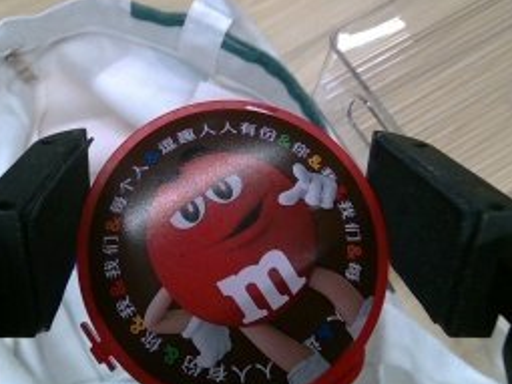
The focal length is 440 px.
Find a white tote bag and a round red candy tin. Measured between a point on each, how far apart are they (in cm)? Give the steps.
White tote bag: at (93, 65), depth ≈ 27.4 cm
Round red candy tin: at (233, 244), depth ≈ 7.6 cm
Gap across the image ≈ 10.5 cm
Depth gap = 27.4 - 7.6 = 19.8 cm
Total distance = √(gap across the image² + depth gap²) = √(10.5² + 19.8²) = 22.4 cm
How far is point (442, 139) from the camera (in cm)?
29.6
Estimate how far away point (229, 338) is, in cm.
7.2
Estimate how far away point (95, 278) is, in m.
0.076
